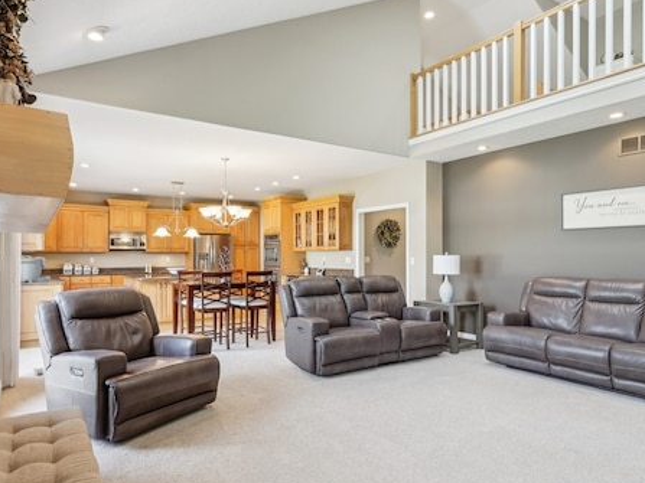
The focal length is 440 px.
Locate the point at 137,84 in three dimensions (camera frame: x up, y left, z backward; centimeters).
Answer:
(145, 171, -415)

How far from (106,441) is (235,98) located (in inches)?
135

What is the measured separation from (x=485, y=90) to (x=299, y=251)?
5.03 metres

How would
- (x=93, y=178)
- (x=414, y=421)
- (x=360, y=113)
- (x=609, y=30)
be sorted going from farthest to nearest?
(x=93, y=178) > (x=360, y=113) > (x=609, y=30) > (x=414, y=421)

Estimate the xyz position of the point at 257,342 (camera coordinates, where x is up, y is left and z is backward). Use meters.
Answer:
(-1.45, 0.93, -6.26)

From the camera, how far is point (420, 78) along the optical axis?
623 centimetres

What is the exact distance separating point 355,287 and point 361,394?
6.00 feet

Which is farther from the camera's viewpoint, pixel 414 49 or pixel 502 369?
pixel 414 49

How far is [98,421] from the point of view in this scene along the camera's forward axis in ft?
9.27

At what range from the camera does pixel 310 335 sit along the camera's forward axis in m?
4.47

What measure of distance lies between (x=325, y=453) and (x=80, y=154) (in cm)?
502

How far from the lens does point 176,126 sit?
464 centimetres

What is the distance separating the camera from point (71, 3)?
2825mm

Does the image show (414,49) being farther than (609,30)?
Yes

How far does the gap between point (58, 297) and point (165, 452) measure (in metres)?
1.51

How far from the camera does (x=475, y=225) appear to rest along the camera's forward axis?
6269 mm

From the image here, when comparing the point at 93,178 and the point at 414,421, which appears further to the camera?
the point at 93,178

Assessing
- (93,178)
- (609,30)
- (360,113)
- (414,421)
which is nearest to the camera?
(414,421)

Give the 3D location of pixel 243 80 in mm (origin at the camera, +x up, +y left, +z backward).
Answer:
(1736, 850, -4804)

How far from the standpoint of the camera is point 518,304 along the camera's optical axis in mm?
5700

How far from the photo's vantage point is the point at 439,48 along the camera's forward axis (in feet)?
25.2

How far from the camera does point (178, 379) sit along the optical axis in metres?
3.14

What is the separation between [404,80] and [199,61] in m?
3.04
